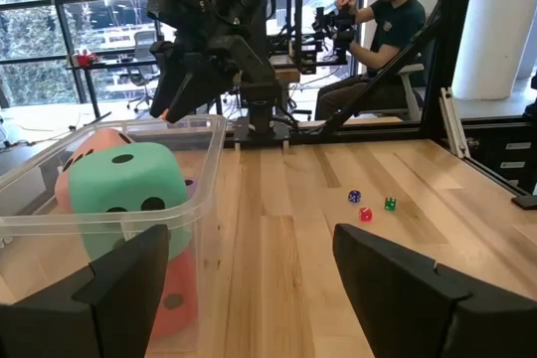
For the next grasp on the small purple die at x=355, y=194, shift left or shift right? Right for the small purple die at x=355, y=194.
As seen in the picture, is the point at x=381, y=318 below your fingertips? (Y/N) Y.
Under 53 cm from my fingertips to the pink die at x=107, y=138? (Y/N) Y.
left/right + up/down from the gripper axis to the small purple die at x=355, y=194 The gripper should go 0.183 m to the right and 0.127 m down.
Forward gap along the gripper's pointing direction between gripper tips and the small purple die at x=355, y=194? 0.352 m in the pointing direction.
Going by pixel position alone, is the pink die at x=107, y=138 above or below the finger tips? The pink die at x=107, y=138 appears above the finger tips in the photo.
